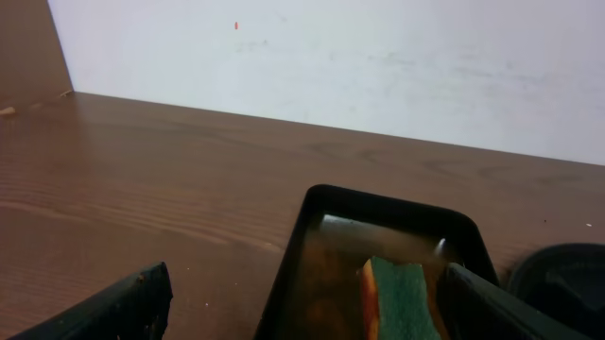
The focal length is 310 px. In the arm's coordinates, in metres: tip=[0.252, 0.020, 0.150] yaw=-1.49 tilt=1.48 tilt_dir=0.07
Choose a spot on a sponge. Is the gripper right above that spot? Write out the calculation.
Sponge: at (402, 302)
Where the gripper would land: below the picture
Error right in the picture: about 0.095 m
Error up in the picture: about 0.090 m
Picture right, in the arm's axes = (cos(yaw), sin(yaw)) = (cos(-1.49), sin(-1.49)) = (0.081, -0.997)
Picture up, in the arm's axes = (-sin(yaw), cos(yaw)) = (0.997, 0.081)
Move = error right * picture right + error up * picture up = 0.095 * (0.081, -0.997) + 0.090 * (0.997, 0.081) = (0.097, -0.087) m
New position = tip + move = (0.252, 0.020) + (0.097, -0.087) = (0.349, -0.067) m
Length of the move = sqrt(0.097^2 + (-0.087)^2) = 0.130 m
Lined up (within 0.02 m)? 0.130 >= 0.02, so no
